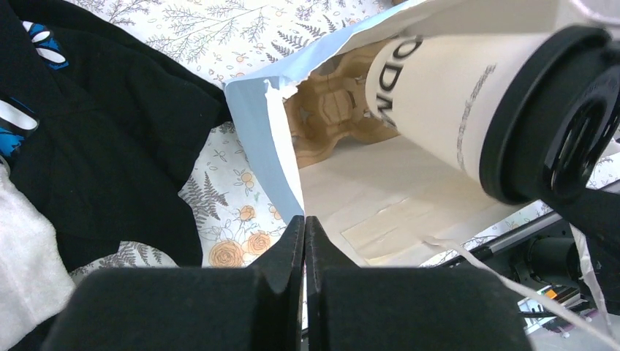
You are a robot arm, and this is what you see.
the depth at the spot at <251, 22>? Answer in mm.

The depth of the spot at <251, 22> is 422 mm.

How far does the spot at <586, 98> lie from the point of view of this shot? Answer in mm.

Looking through the camera, the spot at <586, 98> is about 127 mm away.

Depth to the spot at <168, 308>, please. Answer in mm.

The picture puts the spot at <168, 308> at a depth of 31 mm.

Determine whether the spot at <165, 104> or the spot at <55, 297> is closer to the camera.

In this photo, of the spot at <165, 104> and the spot at <55, 297>, the one closer to the camera is the spot at <55, 297>.

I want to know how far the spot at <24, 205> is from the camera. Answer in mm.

The z-distance from the camera to the spot at <24, 205> is 282 mm.

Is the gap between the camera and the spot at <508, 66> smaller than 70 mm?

no

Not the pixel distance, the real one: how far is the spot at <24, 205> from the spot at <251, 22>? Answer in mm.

The estimated distance from the spot at <251, 22> to the spot at <24, 205> is 327 mm.

